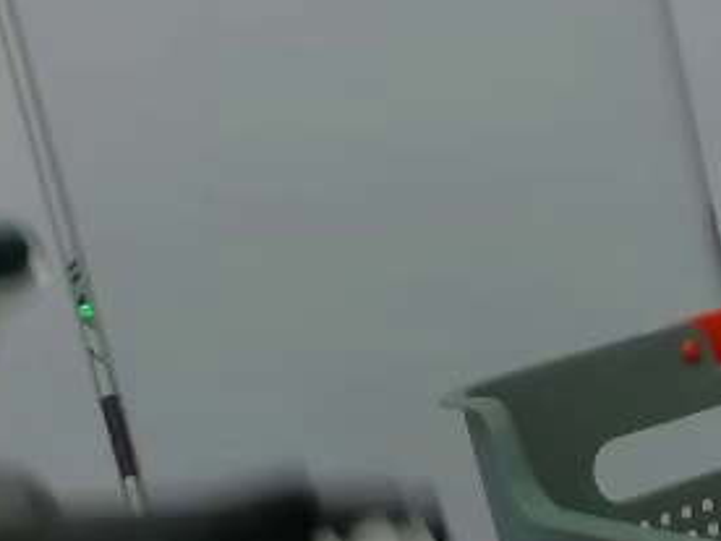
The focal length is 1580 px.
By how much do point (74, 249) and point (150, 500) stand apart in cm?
13.4

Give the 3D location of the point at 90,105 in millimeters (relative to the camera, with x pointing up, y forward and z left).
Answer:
(83, 806, 136)

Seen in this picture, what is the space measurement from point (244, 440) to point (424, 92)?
20.9 cm

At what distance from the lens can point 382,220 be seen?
33.25 inches

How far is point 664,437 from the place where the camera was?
89.3 centimetres

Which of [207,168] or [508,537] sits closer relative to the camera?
[508,537]

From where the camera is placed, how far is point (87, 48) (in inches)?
31.72

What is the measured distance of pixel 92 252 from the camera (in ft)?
2.645

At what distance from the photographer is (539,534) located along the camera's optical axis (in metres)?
0.518

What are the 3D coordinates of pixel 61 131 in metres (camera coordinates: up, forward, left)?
(0.069, 0.802, 0.150)

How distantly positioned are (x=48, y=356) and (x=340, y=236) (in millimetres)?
163

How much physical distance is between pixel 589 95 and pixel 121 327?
0.287 m

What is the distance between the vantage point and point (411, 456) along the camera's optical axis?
84.7 centimetres

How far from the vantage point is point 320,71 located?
32.91 inches

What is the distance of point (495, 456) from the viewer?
1.761 feet

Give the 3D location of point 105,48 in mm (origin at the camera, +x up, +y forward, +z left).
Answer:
(112, 808, 129)

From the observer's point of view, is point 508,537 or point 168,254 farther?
point 168,254

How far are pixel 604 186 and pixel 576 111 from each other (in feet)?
0.148

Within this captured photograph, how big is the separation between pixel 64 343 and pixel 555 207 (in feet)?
0.904

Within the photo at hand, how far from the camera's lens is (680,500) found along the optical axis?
0.638 meters

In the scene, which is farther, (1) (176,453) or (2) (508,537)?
(1) (176,453)
